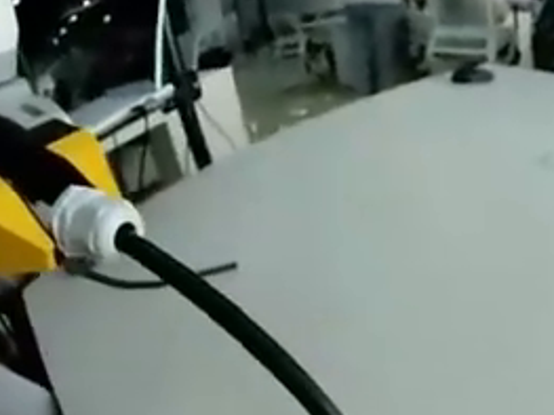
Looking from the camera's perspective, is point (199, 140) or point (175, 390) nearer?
point (175, 390)

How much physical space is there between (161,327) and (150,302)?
0.163 feet

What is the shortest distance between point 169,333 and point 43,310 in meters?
0.236

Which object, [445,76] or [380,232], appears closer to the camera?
[380,232]

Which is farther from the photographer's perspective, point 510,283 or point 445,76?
point 445,76

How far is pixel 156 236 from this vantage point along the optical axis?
558mm

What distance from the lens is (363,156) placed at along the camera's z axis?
0.613 metres

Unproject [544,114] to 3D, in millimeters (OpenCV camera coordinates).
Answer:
(441, -191, 670)

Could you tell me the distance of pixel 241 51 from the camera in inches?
217.80

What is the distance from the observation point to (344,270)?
1.239 feet

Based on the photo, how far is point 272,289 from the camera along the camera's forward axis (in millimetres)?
383

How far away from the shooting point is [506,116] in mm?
674

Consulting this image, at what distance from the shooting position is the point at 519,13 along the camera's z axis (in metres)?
3.106

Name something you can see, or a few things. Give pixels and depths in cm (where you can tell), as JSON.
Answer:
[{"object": "cable", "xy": [283, 363]}, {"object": "gland", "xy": [95, 220], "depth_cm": 12.1}]

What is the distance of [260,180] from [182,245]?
0.525 feet

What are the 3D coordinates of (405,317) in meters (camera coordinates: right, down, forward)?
(0.093, 0.079, 0.306)

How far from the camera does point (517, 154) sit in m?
0.528

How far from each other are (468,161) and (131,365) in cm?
45.1
